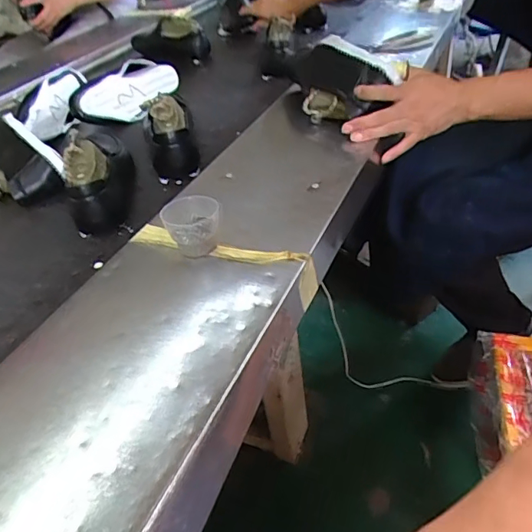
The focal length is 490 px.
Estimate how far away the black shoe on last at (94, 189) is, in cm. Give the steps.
Edges: (96, 133), (104, 234)
True size: about 15.3 cm
Size in pixels = sqrt((104 - 96)^2 + (234 - 133)^2) = 101 px
Depth = focal length * true size / size in pixels = 490 * 15.3 / 101 = 74.2 cm
